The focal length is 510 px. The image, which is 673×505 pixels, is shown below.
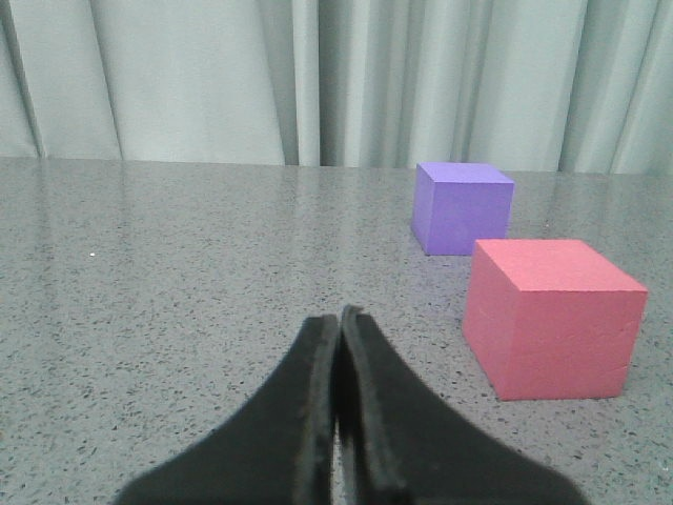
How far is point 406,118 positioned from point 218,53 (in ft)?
0.816

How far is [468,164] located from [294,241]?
0.159 m

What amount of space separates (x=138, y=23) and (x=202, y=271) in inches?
14.63

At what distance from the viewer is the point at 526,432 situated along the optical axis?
0.747 feet

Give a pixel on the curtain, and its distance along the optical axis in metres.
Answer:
(210, 79), 0.610 metres

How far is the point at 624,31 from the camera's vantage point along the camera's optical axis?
2.000 ft

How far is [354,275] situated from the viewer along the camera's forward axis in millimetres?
366

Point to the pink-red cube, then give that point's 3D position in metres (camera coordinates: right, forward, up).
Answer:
[553, 316], at (0.097, 0.232, -0.039)

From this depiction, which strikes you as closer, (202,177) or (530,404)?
(530,404)

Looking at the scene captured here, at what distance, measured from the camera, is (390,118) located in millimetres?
680

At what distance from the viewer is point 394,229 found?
1.484 ft

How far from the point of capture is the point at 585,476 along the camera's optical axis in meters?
0.207

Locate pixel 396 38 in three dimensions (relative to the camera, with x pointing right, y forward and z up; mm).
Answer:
(74, 646, 238)

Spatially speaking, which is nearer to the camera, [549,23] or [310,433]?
[310,433]

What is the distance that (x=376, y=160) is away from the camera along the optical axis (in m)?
0.693

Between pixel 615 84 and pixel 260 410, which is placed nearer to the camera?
pixel 260 410

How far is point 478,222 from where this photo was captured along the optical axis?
0.395 m

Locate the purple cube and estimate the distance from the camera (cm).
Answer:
(464,206), 38.9 cm

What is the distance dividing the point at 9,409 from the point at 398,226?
0.314 m

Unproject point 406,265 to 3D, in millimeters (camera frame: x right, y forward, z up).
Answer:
(51, 384, -27)
